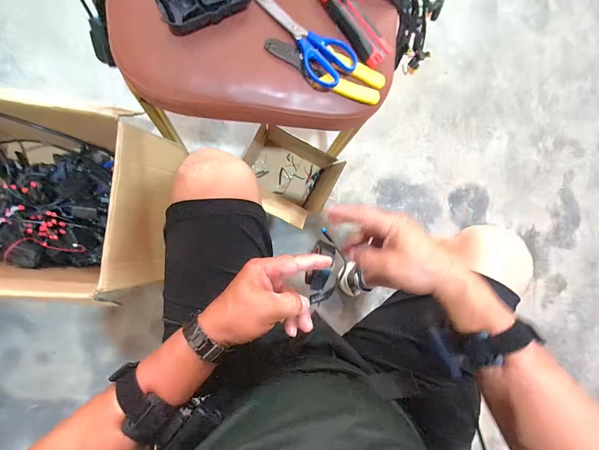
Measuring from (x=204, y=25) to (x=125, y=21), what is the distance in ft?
0.311

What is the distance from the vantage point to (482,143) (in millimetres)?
897

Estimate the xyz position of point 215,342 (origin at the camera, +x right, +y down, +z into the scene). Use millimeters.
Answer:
(-83, 116, 279)

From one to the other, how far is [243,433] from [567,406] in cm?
28.2

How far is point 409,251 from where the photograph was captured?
30.1 centimetres

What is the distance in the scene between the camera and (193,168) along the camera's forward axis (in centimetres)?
32.8

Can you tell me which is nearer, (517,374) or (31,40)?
(517,374)

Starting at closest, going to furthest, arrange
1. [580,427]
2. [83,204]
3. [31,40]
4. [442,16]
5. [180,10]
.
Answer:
[580,427] → [180,10] → [83,204] → [31,40] → [442,16]

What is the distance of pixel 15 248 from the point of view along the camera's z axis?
0.576m

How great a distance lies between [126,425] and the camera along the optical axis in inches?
9.88

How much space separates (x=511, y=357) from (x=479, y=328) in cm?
3.6

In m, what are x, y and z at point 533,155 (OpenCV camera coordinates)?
(0.783, -0.233, 0.947)

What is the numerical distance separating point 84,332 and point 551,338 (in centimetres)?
141.7

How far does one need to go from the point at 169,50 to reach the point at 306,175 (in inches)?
19.65

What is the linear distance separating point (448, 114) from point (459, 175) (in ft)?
0.655

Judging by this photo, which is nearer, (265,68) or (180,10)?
(180,10)

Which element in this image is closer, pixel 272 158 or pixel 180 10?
pixel 180 10

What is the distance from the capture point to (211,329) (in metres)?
0.280

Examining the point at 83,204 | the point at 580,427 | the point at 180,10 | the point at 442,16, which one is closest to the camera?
the point at 580,427

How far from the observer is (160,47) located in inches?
14.08

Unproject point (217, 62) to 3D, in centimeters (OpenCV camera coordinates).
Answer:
(-10.9, -21.6, 37.6)

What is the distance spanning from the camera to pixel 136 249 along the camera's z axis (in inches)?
20.60

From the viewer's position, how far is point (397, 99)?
0.878 meters
